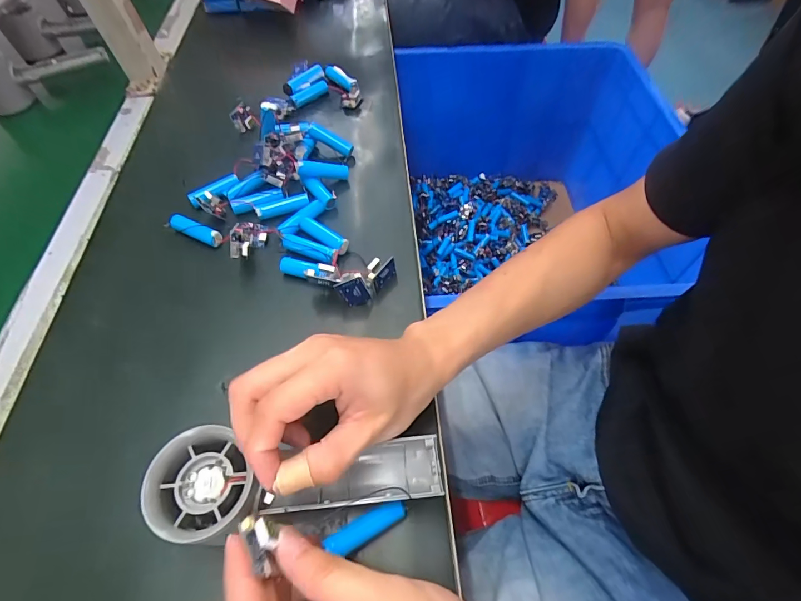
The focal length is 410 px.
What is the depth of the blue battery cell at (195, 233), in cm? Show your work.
Edge pixels: (169, 218), (222, 242)
Actual span ~ 5.4 cm
Span in the image = sqrt((222 - 169)**2 + (242 - 218)**2) = 58 px
Depth = focal length * actual span / span in the image = 410 * 5.4 / 58 = 38.2 cm
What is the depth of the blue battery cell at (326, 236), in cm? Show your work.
Edge pixels: (299, 220), (347, 249)
Actual span ~ 5.0 cm
Span in the image = sqrt((347 - 299)**2 + (249 - 220)**2) = 56 px
Depth = focal length * actual span / span in the image = 410 * 5.0 / 56 = 36.6 cm
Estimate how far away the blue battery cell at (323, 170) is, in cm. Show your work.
Edge pixels: (296, 169), (349, 171)
Actual span ~ 5.4 cm
Span in the image = sqrt((349 - 296)**2 + (171 - 169)**2) = 53 px
Depth = focal length * actual span / span in the image = 410 * 5.4 / 53 = 41.8 cm
